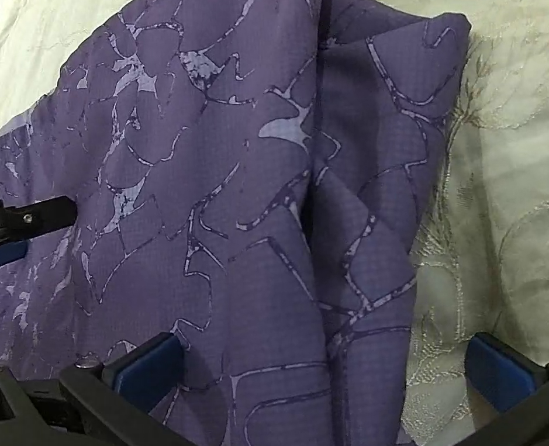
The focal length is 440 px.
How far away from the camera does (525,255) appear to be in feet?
0.351

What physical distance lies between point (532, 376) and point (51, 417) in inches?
4.14

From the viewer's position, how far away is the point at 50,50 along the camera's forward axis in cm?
34.5

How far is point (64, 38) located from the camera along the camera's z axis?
0.331 meters

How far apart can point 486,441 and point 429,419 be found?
0.067m

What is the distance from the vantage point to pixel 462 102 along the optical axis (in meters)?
0.127

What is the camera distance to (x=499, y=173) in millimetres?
114

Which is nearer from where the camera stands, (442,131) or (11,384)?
(11,384)

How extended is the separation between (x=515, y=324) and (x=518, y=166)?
46 mm

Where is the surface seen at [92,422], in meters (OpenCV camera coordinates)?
(-0.036, 0.037, 0.072)

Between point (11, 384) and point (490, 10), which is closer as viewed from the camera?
point (11, 384)

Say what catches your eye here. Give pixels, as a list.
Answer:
- garment (205, 135)

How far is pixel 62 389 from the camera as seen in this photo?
0.268 feet

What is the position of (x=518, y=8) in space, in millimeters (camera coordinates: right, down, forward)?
(78, -73, 115)

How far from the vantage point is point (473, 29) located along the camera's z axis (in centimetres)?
12.6

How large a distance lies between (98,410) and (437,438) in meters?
0.097

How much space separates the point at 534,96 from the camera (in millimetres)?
109
